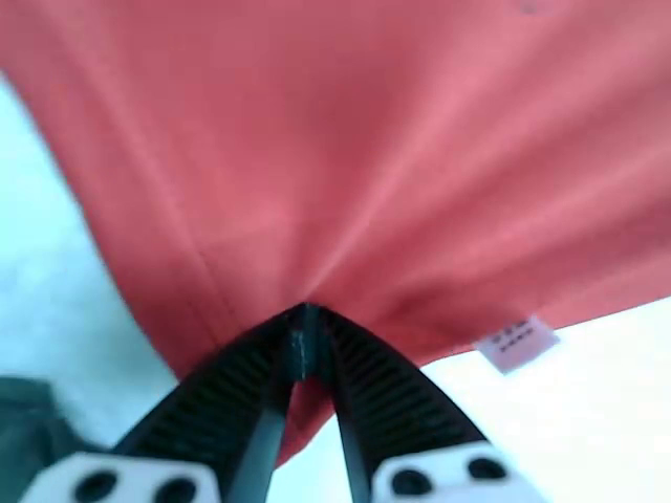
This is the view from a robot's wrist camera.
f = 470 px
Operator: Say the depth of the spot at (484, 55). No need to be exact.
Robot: I'd say 11 cm.
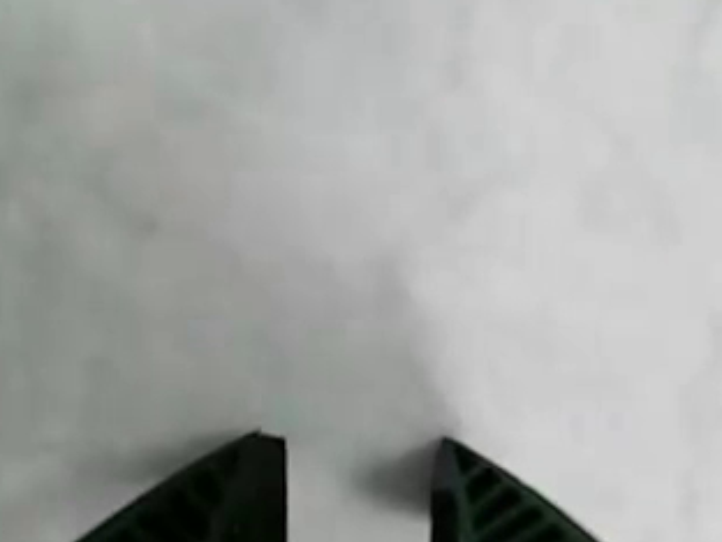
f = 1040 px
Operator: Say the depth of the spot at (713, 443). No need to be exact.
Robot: I'd say 15 cm.
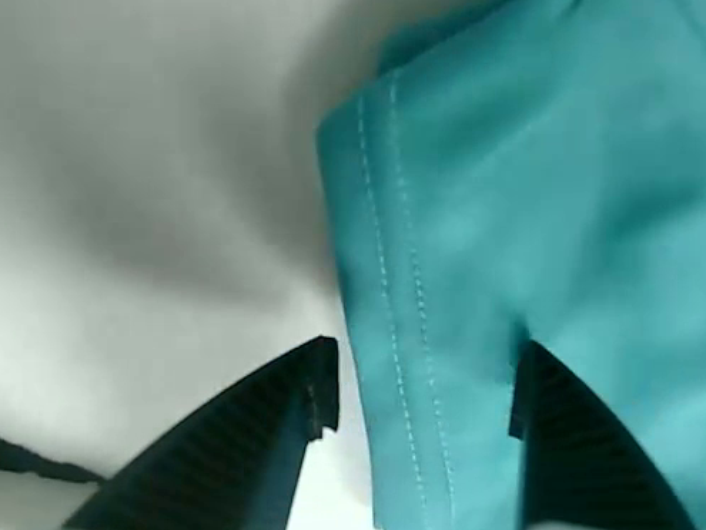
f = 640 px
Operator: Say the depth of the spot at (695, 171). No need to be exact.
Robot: I'd say 11 cm.
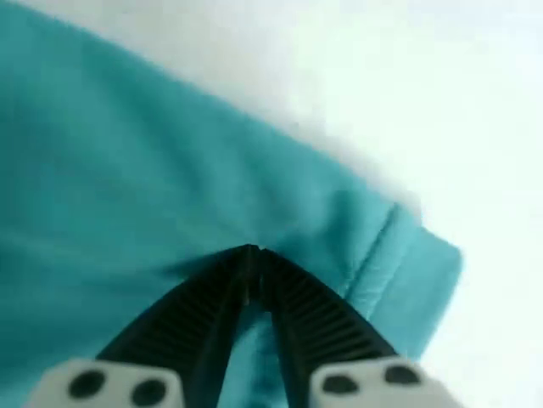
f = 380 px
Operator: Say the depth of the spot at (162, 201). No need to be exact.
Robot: I'd say 12 cm.
